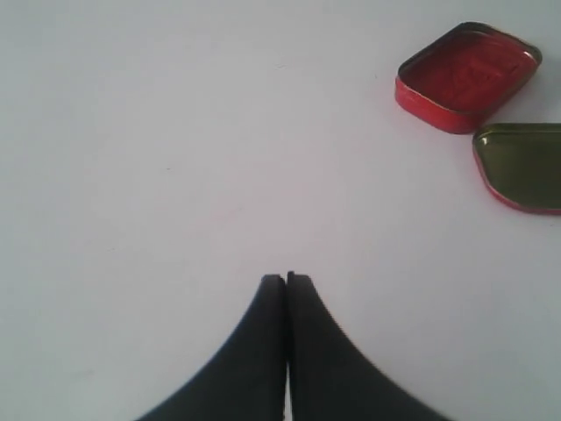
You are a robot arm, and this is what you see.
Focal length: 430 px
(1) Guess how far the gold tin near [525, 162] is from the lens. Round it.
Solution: 31cm
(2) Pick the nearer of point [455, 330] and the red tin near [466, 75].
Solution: Point [455, 330]
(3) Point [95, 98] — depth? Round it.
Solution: 37cm
